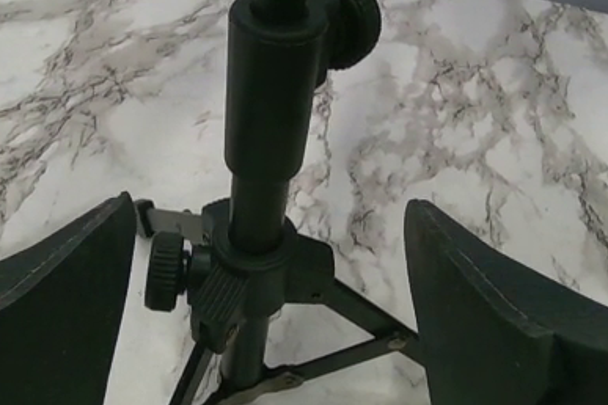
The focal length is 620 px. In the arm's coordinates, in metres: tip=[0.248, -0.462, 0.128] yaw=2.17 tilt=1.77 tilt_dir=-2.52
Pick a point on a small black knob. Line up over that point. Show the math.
Small black knob: at (167, 266)
Going straight down, the gripper lands at: (268, 214)
Error right in the image ≈ -0.025 m
Error up in the image ≈ 0.002 m
Image right, in the arm's axes = (cos(yaw), sin(yaw)) = (cos(2.17), sin(2.17)) = (-0.564, 0.826)
Image up, in the arm's axes = (-sin(yaw), cos(yaw)) = (-0.826, -0.564)
Move = error right × image right + error up × image up = -0.025 × (-0.564, 0.826) + 0.002 × (-0.826, -0.564) = (0.012, -0.022) m
New position = tip + move = (0.248, -0.462) + (0.012, -0.022) = (0.260, -0.484) m
Distance to move = √(0.012² + (-0.022)²) = 0.025 m
Already lined up (within 0.02 m)? 0.025 ≥ 0.02, so no
